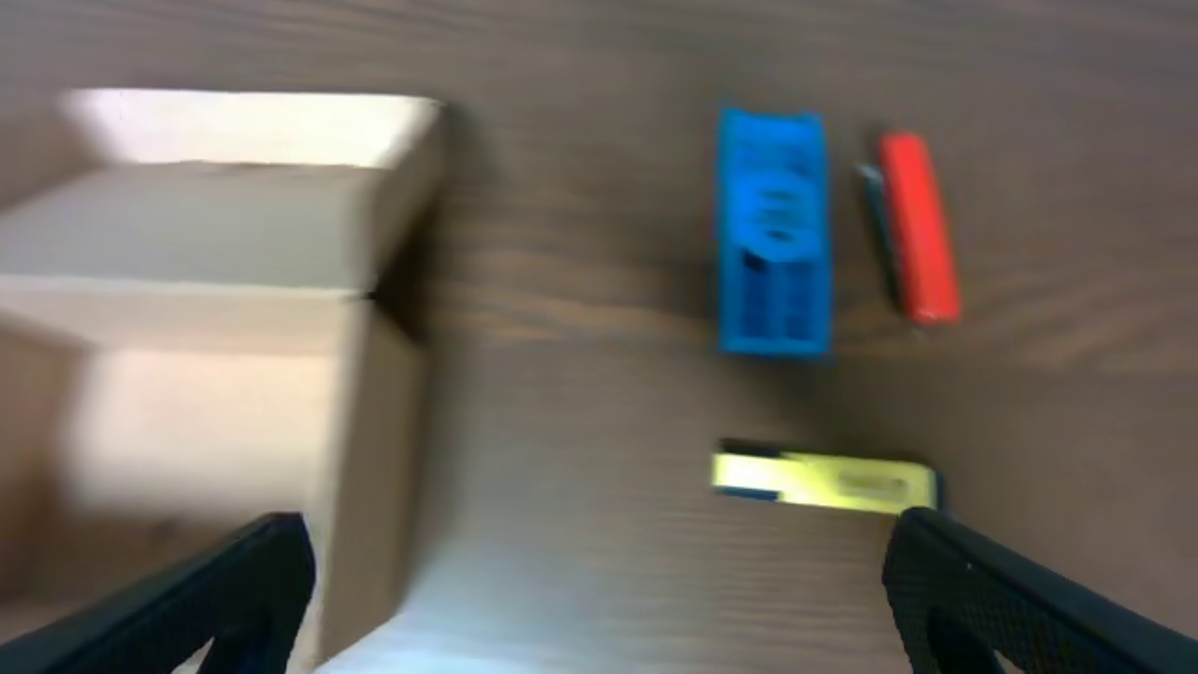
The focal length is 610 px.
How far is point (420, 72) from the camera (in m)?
0.379
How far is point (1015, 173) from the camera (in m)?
0.367
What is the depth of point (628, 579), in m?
0.305
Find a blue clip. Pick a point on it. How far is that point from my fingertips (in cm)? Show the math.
Where the fingertips would meet: at (592, 557), depth ≈ 9.5 cm
Blue clip: at (774, 229), depth ≈ 32.4 cm
Forward = object depth - fingertip depth = 32.4 - 9.5 = 22.9 cm
Right of the fingertips ≈ 9.6 cm
Down from the fingertips ≈ -9.1 cm
Total distance = sqrt(forward^2 + right^2 + down^2) = sqrt(22.9^2 + 9.6^2 + (-9.1)^2) = 26.4 cm
